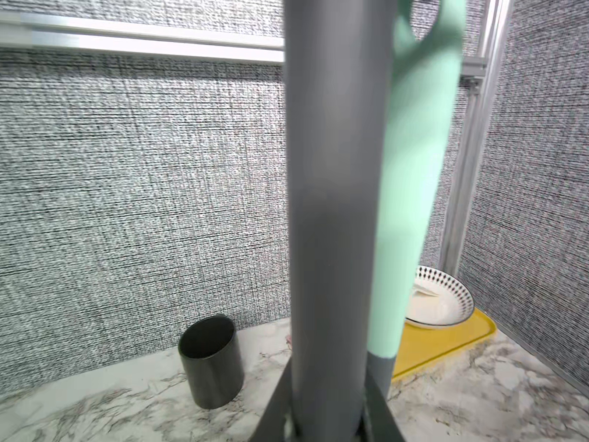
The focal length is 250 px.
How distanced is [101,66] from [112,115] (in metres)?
0.06

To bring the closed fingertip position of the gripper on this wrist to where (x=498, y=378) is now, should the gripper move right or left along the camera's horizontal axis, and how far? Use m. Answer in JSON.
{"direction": "right", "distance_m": 0.313}

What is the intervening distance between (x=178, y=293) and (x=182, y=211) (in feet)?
0.48

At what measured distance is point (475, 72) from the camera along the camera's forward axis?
450mm

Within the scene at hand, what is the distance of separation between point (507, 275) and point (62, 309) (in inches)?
32.93

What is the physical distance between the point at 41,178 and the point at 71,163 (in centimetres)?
4.3

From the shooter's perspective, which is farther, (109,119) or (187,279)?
(187,279)

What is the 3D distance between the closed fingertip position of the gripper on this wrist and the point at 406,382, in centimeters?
36.5

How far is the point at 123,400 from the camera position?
398mm

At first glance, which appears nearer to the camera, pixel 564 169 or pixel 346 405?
pixel 346 405

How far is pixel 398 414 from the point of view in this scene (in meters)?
0.33

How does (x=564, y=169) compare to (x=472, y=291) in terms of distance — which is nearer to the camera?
(x=564, y=169)

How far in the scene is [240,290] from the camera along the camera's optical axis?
1.686 ft

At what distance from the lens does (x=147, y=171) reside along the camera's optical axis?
42.7 cm

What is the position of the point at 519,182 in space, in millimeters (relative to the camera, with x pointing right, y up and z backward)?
(438, 70, -433)

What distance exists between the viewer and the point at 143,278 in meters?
0.47

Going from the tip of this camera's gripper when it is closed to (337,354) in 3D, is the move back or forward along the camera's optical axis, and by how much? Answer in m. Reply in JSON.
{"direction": "back", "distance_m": 0.044}

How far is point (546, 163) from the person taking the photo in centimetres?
38.7

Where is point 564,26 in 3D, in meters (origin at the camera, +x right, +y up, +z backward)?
(0.429, 0.291, -0.349)

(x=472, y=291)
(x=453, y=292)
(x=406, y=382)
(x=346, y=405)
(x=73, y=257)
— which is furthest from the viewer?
(x=472, y=291)

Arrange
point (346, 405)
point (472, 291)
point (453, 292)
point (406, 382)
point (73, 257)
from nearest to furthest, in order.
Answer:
point (346, 405)
point (406, 382)
point (73, 257)
point (453, 292)
point (472, 291)

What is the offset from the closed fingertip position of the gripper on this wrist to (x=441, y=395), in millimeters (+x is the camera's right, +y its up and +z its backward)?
(209, -192, -247)

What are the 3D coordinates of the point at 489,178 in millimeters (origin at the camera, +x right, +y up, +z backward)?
(423, 87, -489)

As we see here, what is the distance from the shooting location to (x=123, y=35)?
1.117ft

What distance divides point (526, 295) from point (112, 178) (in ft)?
2.53

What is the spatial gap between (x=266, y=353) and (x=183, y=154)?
0.35 meters

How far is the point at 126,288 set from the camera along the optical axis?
0.47 m
